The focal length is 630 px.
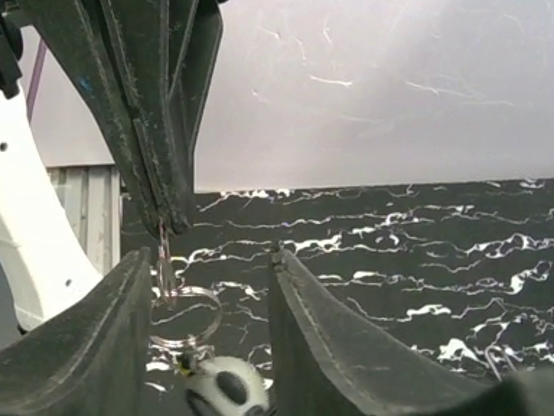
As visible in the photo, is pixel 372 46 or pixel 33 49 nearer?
pixel 33 49

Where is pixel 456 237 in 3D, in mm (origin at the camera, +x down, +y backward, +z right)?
(37, -829, 227)

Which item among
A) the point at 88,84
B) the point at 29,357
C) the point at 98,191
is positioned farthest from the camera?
the point at 98,191

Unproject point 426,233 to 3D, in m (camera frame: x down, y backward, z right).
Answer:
(0.031, -0.826, 0.188)

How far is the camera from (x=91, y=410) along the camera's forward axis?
88mm

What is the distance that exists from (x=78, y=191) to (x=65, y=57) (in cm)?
66.4

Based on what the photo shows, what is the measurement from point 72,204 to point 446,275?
0.469m

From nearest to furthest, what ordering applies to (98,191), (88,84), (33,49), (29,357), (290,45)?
(29,357), (88,84), (33,49), (290,45), (98,191)

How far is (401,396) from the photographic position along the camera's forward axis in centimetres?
7.0

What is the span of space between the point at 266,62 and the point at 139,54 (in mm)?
603

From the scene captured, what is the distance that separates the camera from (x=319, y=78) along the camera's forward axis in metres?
0.776

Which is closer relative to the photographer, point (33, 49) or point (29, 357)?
point (29, 357)

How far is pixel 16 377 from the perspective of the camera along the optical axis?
0.238 ft

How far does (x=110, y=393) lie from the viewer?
0.339ft

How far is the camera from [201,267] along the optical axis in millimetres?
732

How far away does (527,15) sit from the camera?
2.501 ft

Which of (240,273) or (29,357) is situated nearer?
(29,357)

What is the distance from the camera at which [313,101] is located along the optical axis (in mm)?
802

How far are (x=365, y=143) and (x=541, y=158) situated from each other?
27.4 centimetres

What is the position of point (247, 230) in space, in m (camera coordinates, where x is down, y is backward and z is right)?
(0.027, -0.784, -0.039)

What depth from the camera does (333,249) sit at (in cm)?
78.5

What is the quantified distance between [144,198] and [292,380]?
7.4cm

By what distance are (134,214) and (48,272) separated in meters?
0.322
